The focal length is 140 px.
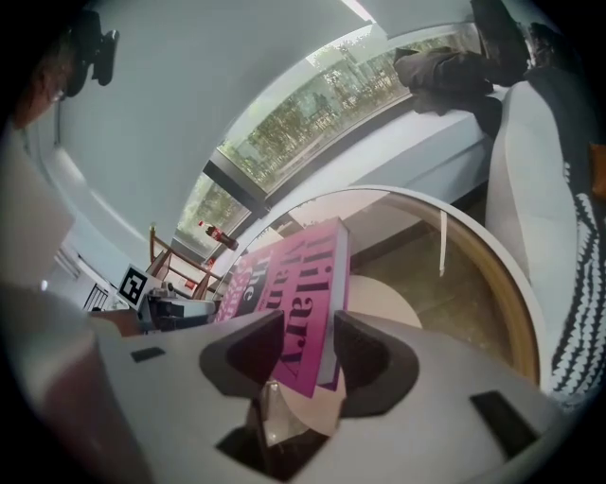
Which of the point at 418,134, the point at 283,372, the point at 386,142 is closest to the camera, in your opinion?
the point at 283,372

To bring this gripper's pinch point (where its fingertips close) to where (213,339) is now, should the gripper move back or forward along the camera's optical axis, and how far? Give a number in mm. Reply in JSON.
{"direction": "back", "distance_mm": 54}

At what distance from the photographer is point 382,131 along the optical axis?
1.417ft

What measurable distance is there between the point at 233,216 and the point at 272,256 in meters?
0.81

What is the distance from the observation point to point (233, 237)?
0.86m

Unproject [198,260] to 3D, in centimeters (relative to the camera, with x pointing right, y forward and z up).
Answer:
(-94.8, 106.2, -17.3)

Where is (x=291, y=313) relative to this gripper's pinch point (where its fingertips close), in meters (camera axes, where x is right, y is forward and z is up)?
(-0.008, 0.016, -0.014)

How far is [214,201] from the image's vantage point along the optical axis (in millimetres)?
776

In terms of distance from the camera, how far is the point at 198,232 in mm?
926

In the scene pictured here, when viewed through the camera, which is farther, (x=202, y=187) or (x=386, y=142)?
(x=202, y=187)

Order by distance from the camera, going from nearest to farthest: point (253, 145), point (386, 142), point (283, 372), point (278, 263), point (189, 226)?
point (283, 372) < point (278, 263) < point (386, 142) < point (253, 145) < point (189, 226)

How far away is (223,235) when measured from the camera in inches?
27.89

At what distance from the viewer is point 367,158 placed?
1.290 ft

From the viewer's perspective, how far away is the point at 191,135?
15.05 inches

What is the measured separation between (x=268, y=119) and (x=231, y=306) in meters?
0.73

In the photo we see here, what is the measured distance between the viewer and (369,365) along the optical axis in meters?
0.06

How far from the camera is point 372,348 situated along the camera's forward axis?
61 millimetres

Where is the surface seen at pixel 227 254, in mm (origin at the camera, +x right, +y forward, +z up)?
(-498, 824, -89)

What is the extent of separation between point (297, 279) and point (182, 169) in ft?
2.37

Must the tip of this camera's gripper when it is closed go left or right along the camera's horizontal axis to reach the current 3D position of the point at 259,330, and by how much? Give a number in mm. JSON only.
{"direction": "left", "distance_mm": 21}

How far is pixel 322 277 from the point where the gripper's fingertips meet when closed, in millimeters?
34

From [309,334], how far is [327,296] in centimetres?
3.5

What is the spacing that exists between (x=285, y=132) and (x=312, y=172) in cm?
23.4

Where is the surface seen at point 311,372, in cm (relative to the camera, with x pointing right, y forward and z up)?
(0.3, 8.9, -10.5)

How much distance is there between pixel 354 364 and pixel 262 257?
0.586 feet

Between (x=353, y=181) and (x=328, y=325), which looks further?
(x=353, y=181)

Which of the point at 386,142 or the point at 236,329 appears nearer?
the point at 236,329
